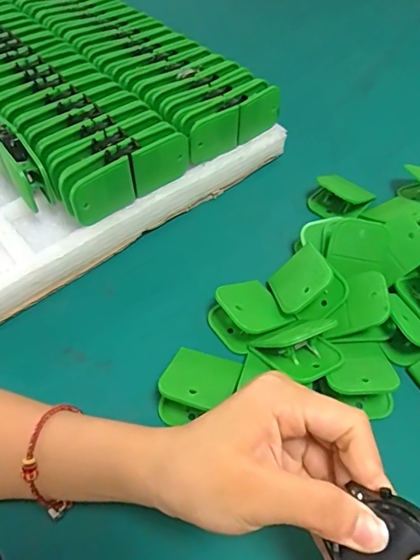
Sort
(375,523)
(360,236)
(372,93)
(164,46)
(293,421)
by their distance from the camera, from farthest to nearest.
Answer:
(372,93)
(164,46)
(360,236)
(293,421)
(375,523)

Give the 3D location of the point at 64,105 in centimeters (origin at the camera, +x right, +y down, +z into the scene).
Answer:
(-13.1, -15.9, 41.9)

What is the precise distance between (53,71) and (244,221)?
0.242 metres

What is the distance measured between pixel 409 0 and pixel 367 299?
0.608 metres

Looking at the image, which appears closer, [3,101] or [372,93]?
[3,101]

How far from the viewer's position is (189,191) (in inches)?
16.85

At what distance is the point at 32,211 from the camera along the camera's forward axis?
410 mm

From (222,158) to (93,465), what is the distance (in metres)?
0.295

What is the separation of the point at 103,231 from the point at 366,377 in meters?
0.227

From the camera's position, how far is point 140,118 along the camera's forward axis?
1.341 ft

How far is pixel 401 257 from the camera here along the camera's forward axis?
37.5 cm

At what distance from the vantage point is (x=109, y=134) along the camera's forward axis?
393 millimetres

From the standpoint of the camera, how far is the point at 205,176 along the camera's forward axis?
431mm

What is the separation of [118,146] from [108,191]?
3.9cm

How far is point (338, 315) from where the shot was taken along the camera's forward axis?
36.1cm

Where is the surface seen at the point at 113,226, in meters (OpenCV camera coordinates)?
(-0.079, -0.047, 0.392)

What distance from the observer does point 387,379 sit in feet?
1.036

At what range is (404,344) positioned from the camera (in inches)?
13.99

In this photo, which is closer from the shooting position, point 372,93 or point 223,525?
point 223,525

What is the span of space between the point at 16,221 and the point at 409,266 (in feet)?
1.078

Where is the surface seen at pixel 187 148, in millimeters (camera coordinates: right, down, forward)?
(-19, -117, 407)

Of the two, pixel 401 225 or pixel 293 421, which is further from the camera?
pixel 401 225

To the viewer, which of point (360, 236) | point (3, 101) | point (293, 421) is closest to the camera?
point (293, 421)
